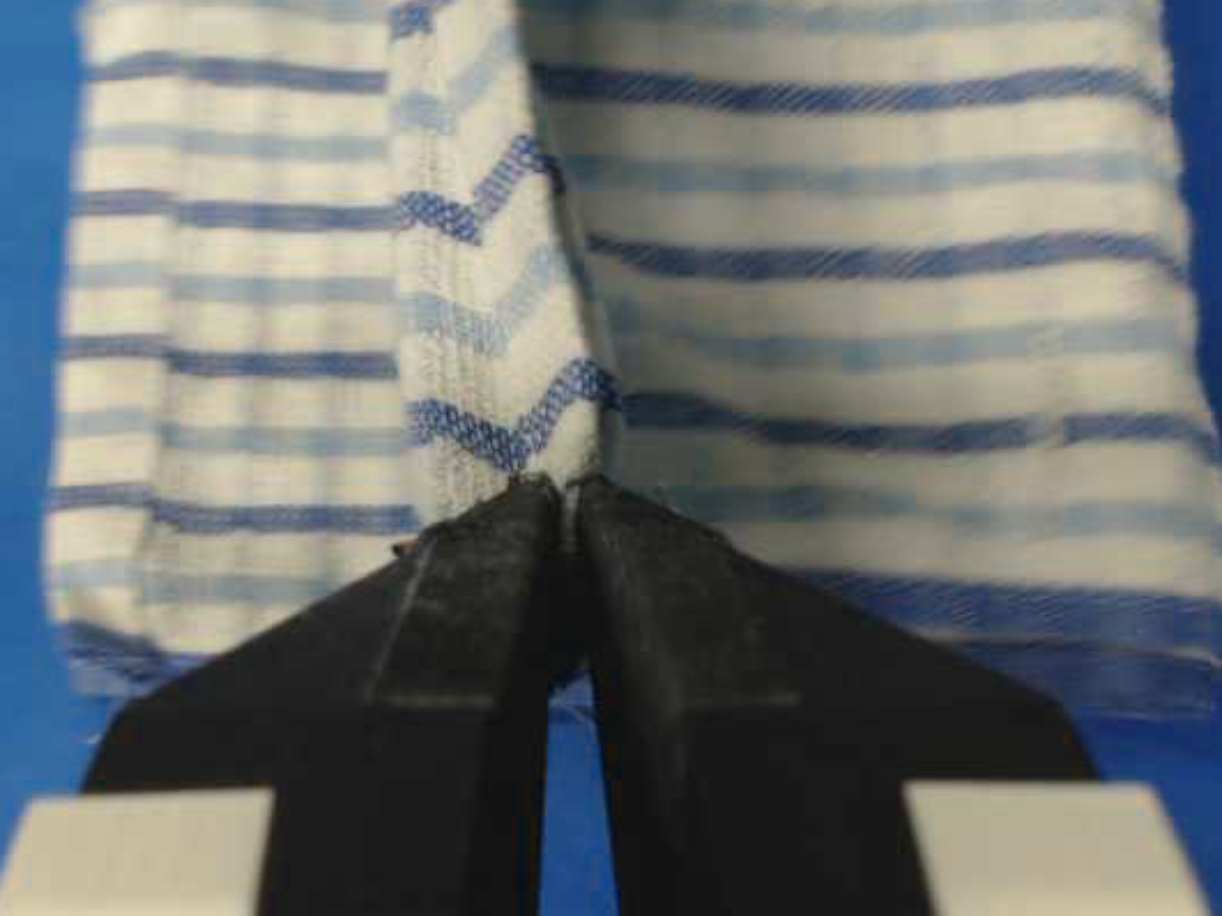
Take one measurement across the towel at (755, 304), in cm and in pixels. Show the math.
Physical size ≈ 18.0 cm
Opposite edges: (67, 304), (1193, 304)
Apparent size = 1193 - 67 = 1126 px
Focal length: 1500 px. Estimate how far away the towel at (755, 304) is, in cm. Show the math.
Depth = focal length * physical size / apparent size = 1500 * 18.0 / 1126 = 24.0 cm
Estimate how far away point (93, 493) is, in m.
0.24
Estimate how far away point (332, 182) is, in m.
0.25
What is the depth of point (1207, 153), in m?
0.24
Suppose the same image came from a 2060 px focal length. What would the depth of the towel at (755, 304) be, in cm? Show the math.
Depth = focal length * physical size / apparent size = 2060 * 18.0 / 1126 = 32.9 cm
